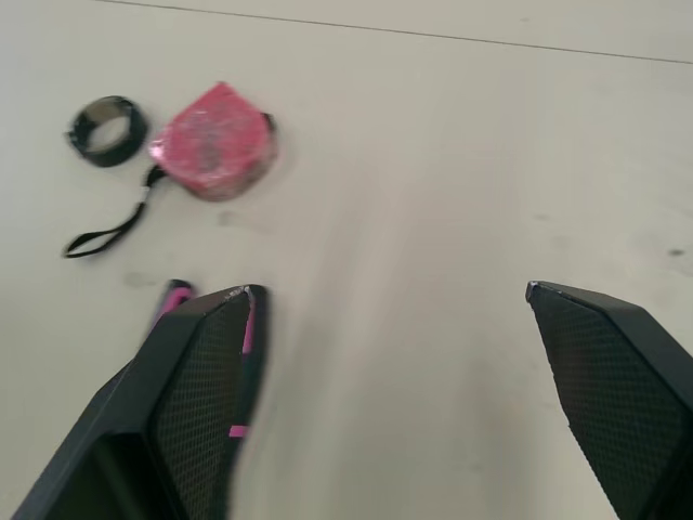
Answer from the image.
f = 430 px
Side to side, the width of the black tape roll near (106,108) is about 4.2 cm.
